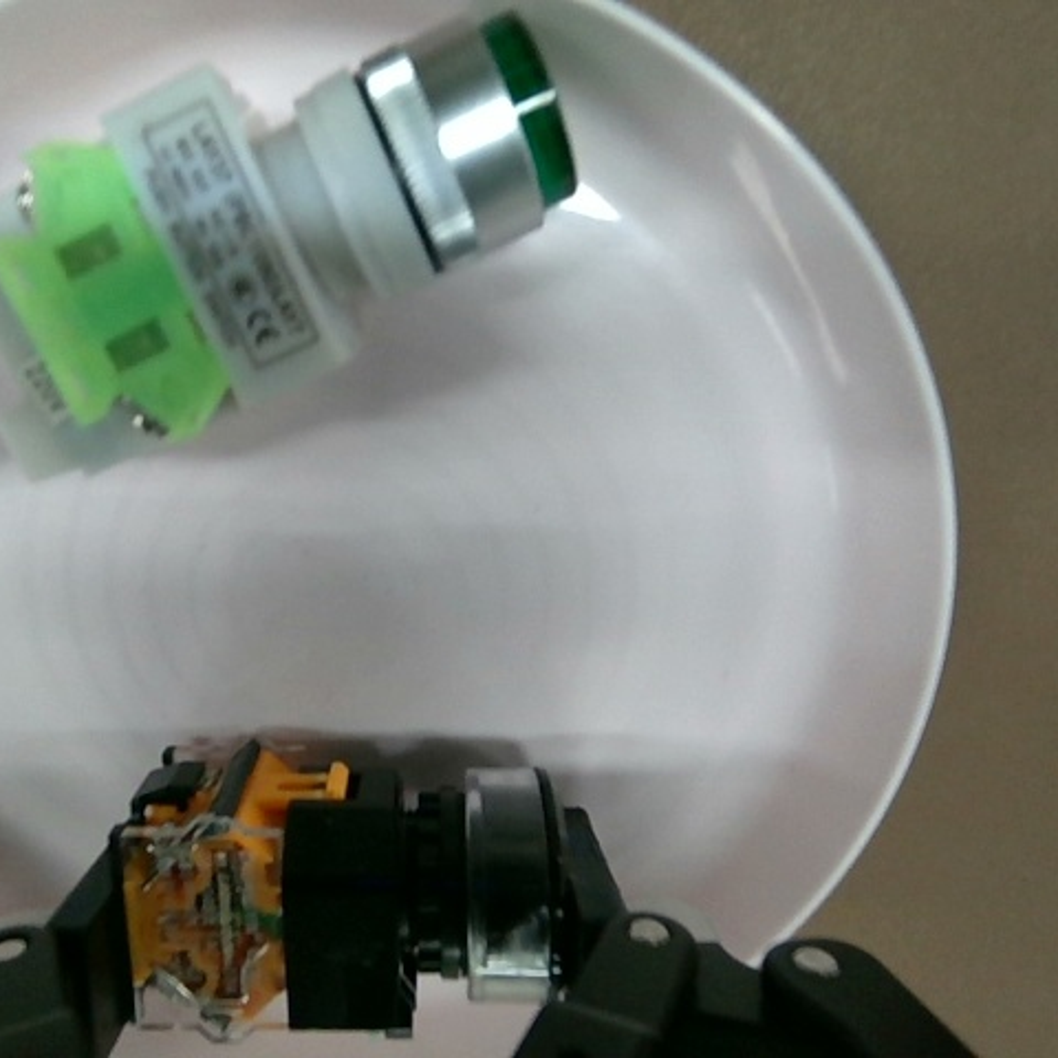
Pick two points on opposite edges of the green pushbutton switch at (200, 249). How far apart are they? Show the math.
True span: about 7.7 cm
Edge pixels: (1, 354), (546, 69)
Span in the image = sqrt((546 - 1)^2 + (354 - 69)^2) = 615 px
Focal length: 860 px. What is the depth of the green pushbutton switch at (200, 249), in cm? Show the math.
Distance from the camera = focal length * true span / span in the image = 860 * 7.7 / 615 = 10.8 cm
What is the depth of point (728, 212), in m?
0.12
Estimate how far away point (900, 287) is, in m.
0.13
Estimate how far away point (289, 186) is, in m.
0.10
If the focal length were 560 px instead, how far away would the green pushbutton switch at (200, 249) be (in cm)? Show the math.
Distance from the camera = focal length * true span / span in the image = 560 * 7.7 / 615 = 7.0 cm
